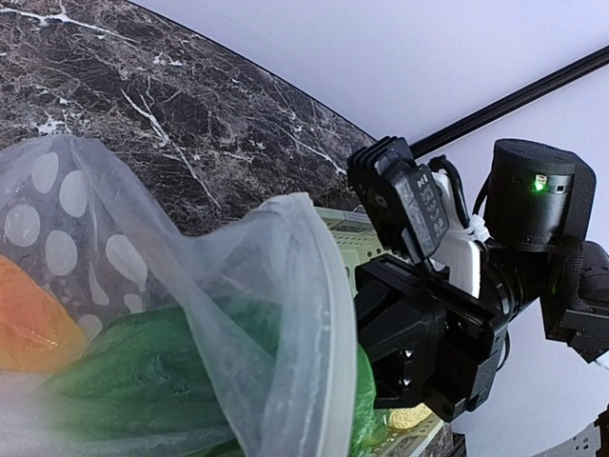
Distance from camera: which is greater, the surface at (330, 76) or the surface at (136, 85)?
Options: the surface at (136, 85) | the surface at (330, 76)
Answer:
the surface at (330, 76)
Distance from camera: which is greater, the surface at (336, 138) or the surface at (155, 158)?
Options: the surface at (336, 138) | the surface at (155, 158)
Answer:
the surface at (336, 138)
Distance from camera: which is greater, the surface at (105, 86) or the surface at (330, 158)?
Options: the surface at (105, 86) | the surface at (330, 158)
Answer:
the surface at (330, 158)
